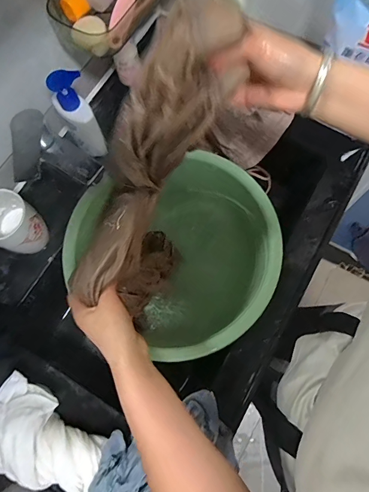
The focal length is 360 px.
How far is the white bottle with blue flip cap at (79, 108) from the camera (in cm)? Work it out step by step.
Opposite edges: (60, 69), (93, 157)
Real size ≈ 14.7 cm
Size in pixels = √((93 − 60)² + (157 − 69)²) = 94 px
Depth = focal length × real size / size in pixels = 360 × 14.7 / 94 = 56.3 cm
